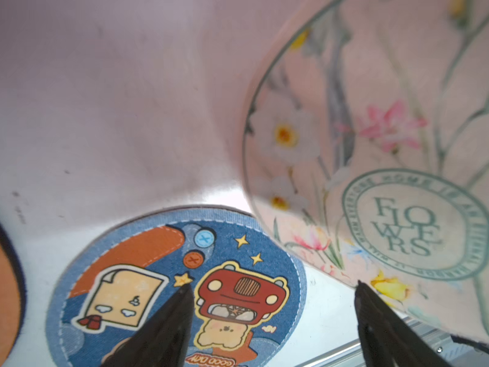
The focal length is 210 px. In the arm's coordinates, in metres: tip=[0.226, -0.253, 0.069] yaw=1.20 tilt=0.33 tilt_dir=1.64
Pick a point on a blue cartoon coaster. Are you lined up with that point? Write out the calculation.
Blue cartoon coaster: pixel (208, 247)
Spot straight below the gripper: (247, 230)
Error right in the picture ≈ -0.027 m
Error up in the picture ≈ -0.007 m
Picture right, in the arm's axes = (cos(yaw), sin(yaw)) = (cos(1.20), sin(1.20)) = (0.362, 0.932)
Picture up, in the arm's axes = (-sin(yaw), cos(yaw)) = (-0.932, 0.362)
Move = error right × picture right + error up × picture up = -0.027 × (0.362, 0.932) + (-0.007) × (-0.932, 0.362) = (-0.003, -0.028) m
Goal = tip + move = (0.226, -0.253) + (-0.003, -0.028) = (0.223, -0.281) m
Distance to move = √((-0.003)² + (-0.028)²) = 0.028 m
Lined up (within 0.02 m)? 0.028 ≥ 0.02, so no
